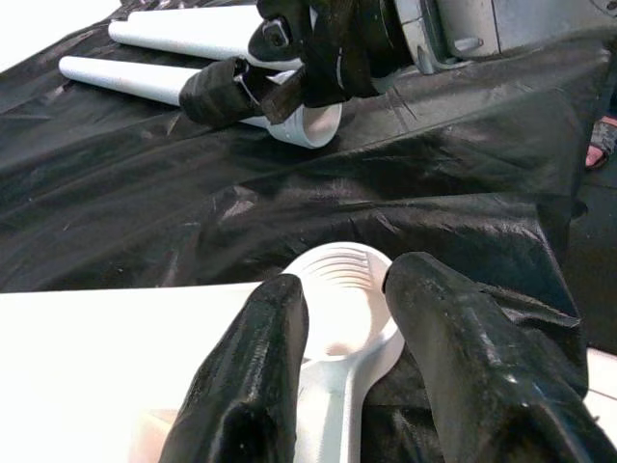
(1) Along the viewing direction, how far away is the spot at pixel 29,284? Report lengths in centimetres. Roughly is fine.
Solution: around 25 centimetres
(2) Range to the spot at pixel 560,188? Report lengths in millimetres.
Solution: around 200 millimetres
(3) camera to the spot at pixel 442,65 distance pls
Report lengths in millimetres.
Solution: around 170 millimetres
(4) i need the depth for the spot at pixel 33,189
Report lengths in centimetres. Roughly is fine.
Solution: around 33 centimetres
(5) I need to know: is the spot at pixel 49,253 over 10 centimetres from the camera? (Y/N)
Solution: Y
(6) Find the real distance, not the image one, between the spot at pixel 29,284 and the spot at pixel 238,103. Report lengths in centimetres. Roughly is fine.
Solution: around 18 centimetres
